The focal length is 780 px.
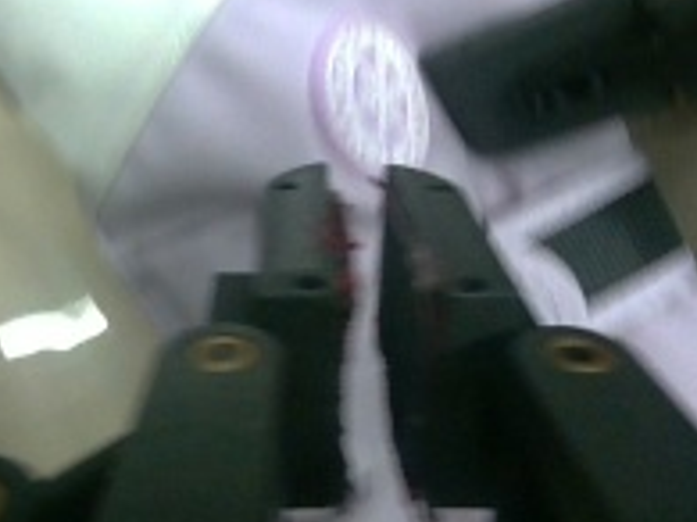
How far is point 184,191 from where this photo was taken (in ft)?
0.371

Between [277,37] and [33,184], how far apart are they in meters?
0.129

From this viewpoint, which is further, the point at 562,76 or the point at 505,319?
the point at 562,76

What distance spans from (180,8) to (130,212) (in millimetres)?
34

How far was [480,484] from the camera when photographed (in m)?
0.083

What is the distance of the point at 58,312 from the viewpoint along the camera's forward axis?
19.7 cm

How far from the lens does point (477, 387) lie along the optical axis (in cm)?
7.9

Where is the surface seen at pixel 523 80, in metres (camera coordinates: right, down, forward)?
(0.027, -0.028, 0.123)

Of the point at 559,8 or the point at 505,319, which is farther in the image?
the point at 559,8

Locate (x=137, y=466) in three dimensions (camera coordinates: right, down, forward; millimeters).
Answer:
(-16, 15, 58)

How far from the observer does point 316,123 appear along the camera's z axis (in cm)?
11.0

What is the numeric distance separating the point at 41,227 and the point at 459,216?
0.484 ft

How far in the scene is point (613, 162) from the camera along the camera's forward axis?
0.468 ft

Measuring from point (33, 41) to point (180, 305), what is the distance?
0.158ft

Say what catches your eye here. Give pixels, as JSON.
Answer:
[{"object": "lilac cuff fabric", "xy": [366, 427]}]

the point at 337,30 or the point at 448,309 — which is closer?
the point at 448,309

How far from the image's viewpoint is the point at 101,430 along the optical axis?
189 millimetres

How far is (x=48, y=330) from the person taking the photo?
7.69 inches
